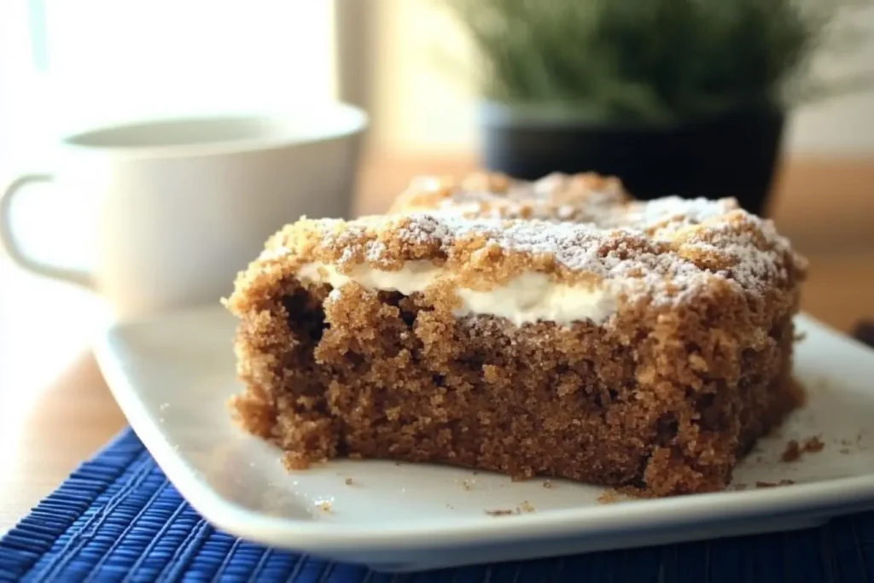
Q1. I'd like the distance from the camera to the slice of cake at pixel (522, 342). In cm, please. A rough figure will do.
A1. It's roughly 21 centimetres from the lens.

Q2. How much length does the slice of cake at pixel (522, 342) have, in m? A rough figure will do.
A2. I'd put the slice of cake at pixel (522, 342) at 0.09 metres.

